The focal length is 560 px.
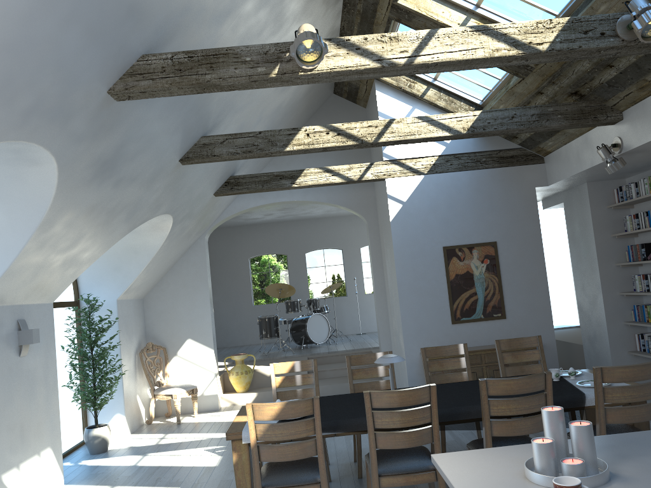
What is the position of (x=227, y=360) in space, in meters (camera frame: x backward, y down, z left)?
(-10.75, 2.23, 1.87)

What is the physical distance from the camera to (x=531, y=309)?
7580 millimetres

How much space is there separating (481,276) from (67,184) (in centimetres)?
535

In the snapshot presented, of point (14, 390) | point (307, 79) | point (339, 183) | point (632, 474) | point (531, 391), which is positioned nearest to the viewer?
point (632, 474)

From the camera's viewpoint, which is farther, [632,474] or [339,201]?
[339,201]

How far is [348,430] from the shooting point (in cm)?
395

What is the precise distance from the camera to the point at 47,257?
15.7 ft

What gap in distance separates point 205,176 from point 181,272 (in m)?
2.53

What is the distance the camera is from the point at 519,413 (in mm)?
3579

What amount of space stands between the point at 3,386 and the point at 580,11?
18.9 feet

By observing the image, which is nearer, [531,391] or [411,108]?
[531,391]

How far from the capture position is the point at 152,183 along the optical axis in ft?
18.2

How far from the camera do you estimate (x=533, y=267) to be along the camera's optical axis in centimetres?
763

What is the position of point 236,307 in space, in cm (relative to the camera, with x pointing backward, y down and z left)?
(-1387, 157, 218)

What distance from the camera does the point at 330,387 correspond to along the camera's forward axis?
8.95 m

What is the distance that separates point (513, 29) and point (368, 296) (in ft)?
34.6

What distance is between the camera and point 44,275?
5.02 meters

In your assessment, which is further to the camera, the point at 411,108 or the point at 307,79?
the point at 411,108

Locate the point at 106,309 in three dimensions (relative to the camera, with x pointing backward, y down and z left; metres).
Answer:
(-7.55, 0.87, 2.93)

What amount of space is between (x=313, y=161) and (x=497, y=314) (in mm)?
3657

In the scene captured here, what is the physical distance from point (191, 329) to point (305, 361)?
3685 mm

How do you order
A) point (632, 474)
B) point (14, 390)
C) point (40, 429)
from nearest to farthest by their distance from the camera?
point (632, 474) → point (14, 390) → point (40, 429)

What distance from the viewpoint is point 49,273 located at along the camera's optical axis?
16.7 feet
